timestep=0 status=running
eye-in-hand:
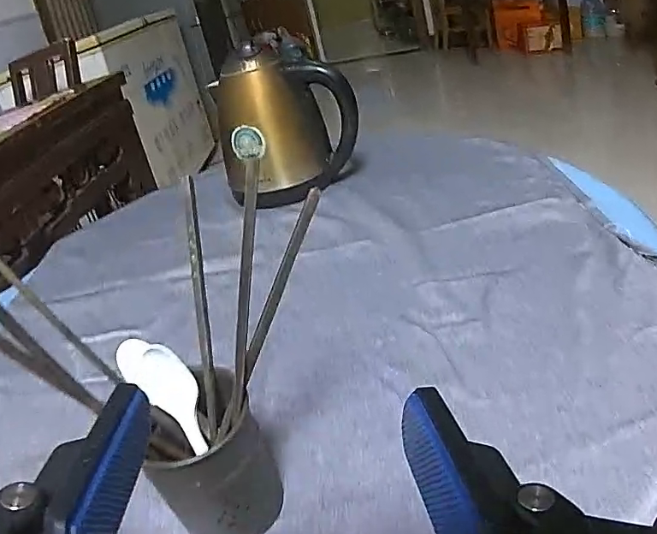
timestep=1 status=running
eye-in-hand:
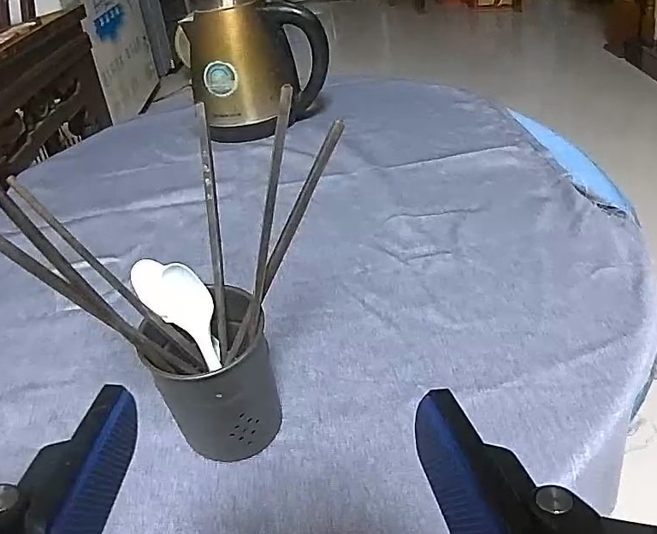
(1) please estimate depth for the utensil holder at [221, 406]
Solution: It's about 30.4 cm away.
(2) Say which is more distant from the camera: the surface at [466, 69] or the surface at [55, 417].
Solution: My answer is the surface at [466, 69].
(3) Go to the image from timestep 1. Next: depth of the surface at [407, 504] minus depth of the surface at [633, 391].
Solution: Close to -4.7 cm.
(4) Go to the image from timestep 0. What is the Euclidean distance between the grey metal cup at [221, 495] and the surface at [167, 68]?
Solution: Around 247.1 cm.
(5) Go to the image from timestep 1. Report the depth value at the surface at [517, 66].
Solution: Maybe 260.7 cm.
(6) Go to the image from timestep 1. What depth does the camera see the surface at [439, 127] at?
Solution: I'd estimate 71.5 cm.
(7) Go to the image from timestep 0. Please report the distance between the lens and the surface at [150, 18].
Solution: Close to 220.5 cm.
